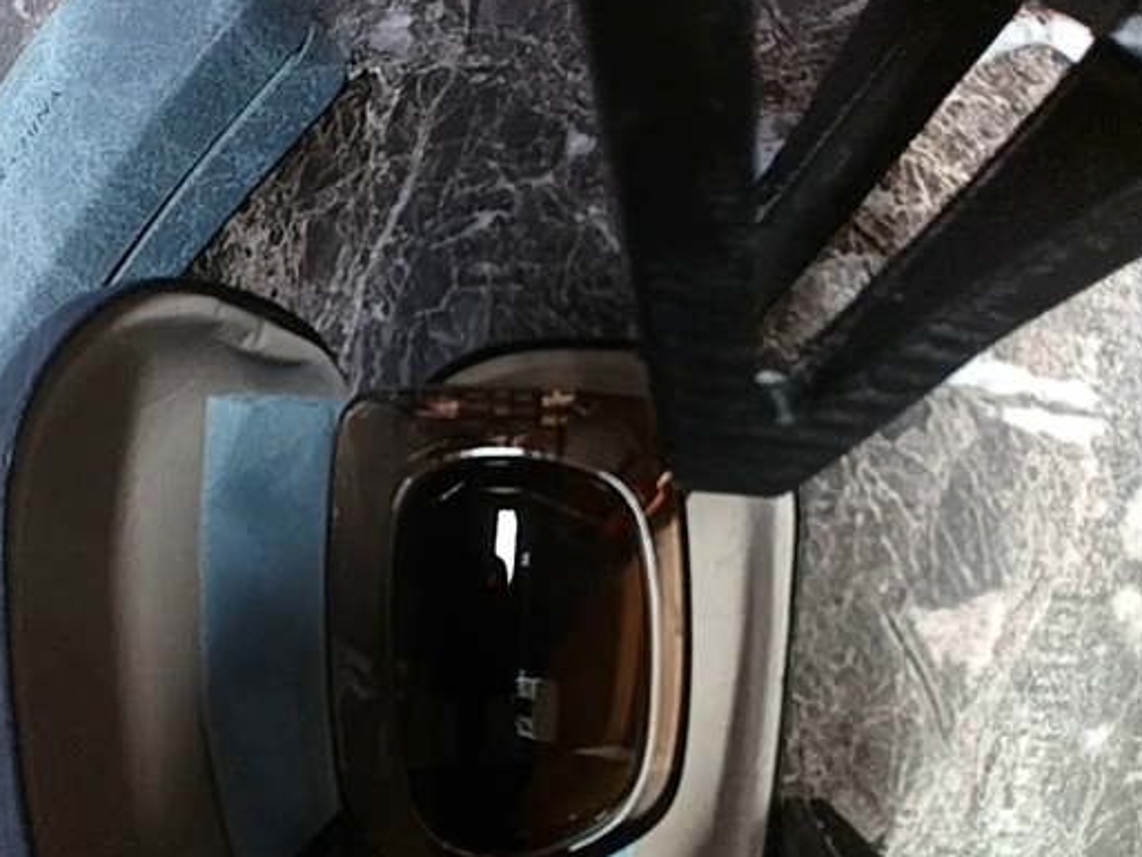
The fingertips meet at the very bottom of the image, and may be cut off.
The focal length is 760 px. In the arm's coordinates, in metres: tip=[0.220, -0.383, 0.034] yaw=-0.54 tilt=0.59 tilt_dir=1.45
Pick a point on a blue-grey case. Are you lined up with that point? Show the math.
Blue-grey case: at (176, 70)
Spot straight below the gripper: (585, 843)
Offset right in the image: about -0.067 m
Offset up in the image: about 0.121 m
Image right, in the arm's axes = (cos(yaw), sin(yaw)) = (cos(-0.54), sin(-0.54)) = (0.858, -0.514)
Image up, in the arm's axes = (-sin(yaw), cos(yaw)) = (0.514, 0.858)
Move = offset right * image right + offset up * image up = -0.067 * (0.858, -0.514) + 0.121 * (0.514, 0.858) = (0.005, 0.138) m
New position = tip + move = (0.220, -0.383) + (0.005, 0.138) = (0.225, -0.245) m
Length of the move = sqrt(0.005^2 + 0.138^2) = 0.138 m
Lined up (within 0.02 m)? 0.138 >= 0.02, so no
